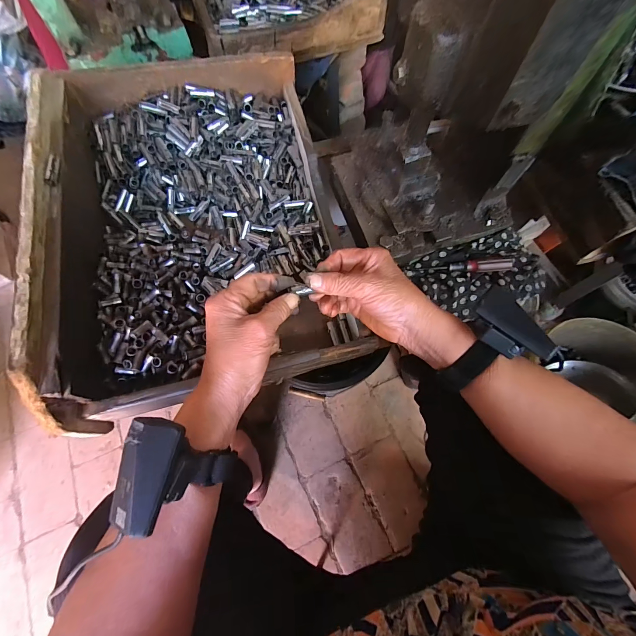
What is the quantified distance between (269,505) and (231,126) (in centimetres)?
74.2

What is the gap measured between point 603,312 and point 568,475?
703 millimetres

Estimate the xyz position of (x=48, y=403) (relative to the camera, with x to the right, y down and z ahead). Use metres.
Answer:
(-0.258, 0.082, 0.298)

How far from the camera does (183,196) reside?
0.492m

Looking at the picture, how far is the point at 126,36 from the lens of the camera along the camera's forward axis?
0.560 m

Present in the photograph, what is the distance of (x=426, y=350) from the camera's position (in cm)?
30.4

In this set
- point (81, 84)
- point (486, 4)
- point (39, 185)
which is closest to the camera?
point (486, 4)

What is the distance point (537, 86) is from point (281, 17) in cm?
57.3

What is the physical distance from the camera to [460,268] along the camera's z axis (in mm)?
452

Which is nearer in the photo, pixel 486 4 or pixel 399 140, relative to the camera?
pixel 486 4

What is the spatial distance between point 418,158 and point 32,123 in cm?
47.9

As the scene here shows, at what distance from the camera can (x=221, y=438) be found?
0.256 m

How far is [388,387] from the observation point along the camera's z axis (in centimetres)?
78.6

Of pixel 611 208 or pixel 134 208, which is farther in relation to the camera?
pixel 134 208

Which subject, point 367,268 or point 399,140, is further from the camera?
point 399,140

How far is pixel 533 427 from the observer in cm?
25.2

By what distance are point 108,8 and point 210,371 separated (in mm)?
756

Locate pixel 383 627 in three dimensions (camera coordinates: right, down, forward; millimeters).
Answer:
(55, 260, 259)

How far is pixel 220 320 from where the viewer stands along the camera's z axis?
0.265 meters

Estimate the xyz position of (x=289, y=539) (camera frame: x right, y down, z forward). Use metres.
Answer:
(-0.062, 0.473, 0.660)

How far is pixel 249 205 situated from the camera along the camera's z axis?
490 millimetres

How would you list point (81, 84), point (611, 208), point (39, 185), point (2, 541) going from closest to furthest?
point (39, 185) < point (611, 208) < point (81, 84) < point (2, 541)

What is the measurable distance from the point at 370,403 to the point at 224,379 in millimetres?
575
